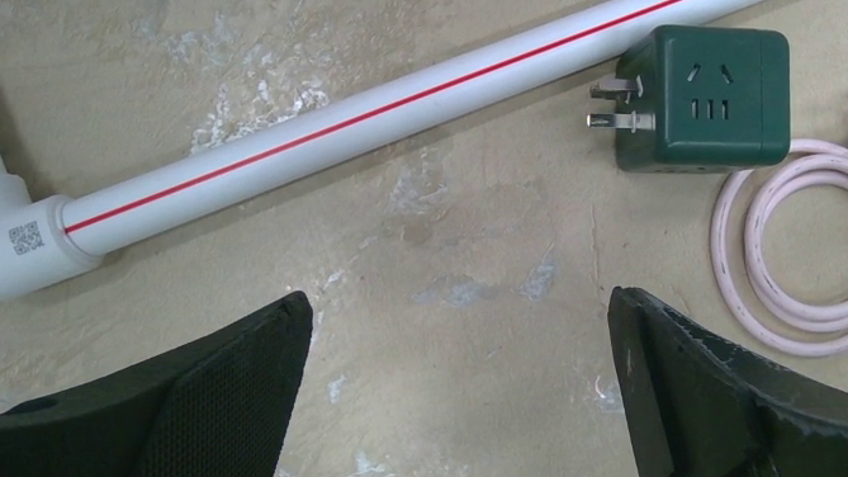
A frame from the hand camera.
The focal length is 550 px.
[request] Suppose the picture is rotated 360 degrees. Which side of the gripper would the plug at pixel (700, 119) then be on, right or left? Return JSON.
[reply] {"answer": "right"}
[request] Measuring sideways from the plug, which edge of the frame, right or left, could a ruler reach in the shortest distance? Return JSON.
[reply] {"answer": "right"}
